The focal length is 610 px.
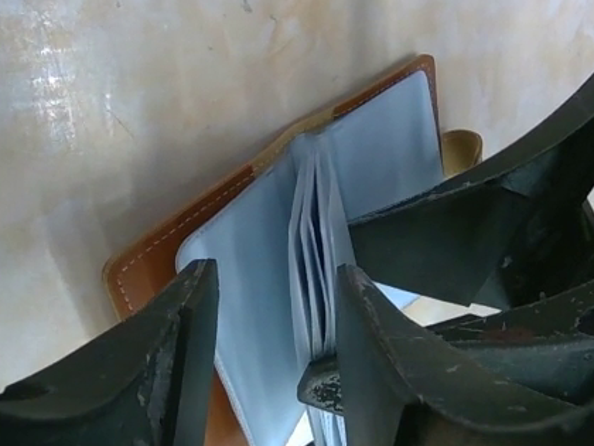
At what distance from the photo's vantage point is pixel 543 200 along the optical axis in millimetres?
200

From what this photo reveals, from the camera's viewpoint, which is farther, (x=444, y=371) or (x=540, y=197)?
(x=540, y=197)

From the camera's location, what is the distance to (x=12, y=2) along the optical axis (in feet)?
0.441

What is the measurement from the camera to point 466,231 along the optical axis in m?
0.209

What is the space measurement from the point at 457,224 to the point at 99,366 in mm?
149

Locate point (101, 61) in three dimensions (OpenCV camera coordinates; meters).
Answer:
(-0.050, -0.041, 0.153)

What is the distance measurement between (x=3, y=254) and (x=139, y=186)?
0.040 m

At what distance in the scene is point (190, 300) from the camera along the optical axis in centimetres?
11.3

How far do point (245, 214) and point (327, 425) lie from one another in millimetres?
73

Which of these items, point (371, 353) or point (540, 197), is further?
point (540, 197)

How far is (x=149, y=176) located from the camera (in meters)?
0.172

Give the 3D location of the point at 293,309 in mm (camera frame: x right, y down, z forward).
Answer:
(-1, 26, 188)

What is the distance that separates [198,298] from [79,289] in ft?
0.211

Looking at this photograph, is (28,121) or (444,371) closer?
(444,371)

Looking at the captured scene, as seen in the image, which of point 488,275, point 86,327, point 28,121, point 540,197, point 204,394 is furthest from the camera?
point 488,275

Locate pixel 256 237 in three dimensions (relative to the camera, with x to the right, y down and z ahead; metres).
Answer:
(-0.013, 0.004, 0.190)

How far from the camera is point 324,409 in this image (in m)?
0.181

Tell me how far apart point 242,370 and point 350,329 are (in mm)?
94

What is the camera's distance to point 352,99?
0.221 m

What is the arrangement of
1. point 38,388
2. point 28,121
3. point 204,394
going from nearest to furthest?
1. point 38,388
2. point 204,394
3. point 28,121

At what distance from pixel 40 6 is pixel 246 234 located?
8.5cm

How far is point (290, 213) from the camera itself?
7.75 inches

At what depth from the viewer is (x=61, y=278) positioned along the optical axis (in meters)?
0.162
